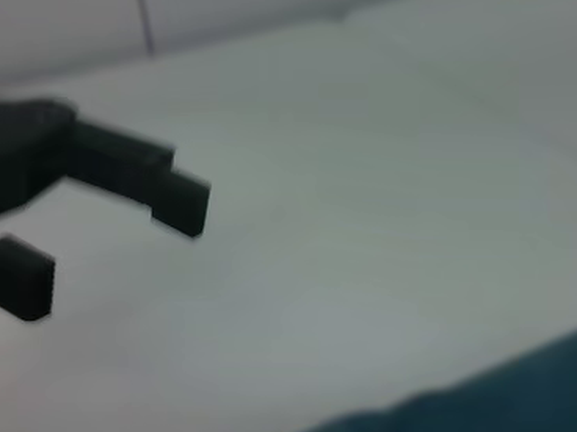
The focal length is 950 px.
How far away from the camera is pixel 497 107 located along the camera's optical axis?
2.242 feet

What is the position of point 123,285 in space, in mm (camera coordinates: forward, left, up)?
(536, 92, -39)

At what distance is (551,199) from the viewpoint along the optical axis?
22.26 inches

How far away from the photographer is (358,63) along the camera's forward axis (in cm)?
78.5

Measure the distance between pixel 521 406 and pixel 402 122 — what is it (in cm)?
30.9

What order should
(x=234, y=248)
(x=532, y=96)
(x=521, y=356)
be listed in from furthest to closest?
(x=532, y=96)
(x=234, y=248)
(x=521, y=356)

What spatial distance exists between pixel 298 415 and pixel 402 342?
2.71 inches

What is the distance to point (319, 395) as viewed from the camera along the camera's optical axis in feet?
1.442

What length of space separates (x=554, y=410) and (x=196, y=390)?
163 mm

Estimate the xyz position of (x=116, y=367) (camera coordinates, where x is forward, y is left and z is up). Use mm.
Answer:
(473, 84, -74)

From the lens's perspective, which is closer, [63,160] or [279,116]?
[63,160]

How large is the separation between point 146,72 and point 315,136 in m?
0.207

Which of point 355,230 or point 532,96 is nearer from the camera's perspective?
point 355,230

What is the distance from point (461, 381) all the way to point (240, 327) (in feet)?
0.393

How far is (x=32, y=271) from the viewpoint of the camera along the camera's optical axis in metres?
0.308

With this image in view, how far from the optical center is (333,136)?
67.1 cm

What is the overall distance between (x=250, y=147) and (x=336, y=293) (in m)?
0.193

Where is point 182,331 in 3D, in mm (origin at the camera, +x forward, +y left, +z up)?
(492, 54, -59)

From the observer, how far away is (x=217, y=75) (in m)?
0.792

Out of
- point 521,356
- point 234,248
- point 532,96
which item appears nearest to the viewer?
point 521,356

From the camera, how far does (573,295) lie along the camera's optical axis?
483 mm

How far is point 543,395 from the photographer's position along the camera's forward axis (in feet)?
1.369

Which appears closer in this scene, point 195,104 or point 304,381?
point 304,381
